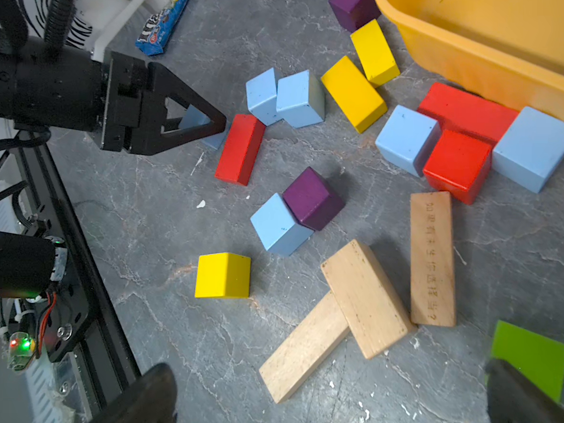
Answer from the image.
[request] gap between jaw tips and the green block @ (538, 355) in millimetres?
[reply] Approximately 111mm.
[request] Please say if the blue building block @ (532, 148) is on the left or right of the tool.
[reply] Right.
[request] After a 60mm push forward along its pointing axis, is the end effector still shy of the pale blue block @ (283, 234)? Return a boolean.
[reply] True
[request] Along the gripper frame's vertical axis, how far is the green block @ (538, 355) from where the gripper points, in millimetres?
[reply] 41mm down.
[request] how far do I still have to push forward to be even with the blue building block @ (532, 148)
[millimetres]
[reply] Approximately 103mm.
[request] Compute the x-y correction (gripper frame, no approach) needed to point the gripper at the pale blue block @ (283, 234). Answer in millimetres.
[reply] 34mm to the left, 37mm down.
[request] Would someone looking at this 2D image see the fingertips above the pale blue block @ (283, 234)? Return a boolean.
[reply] False.
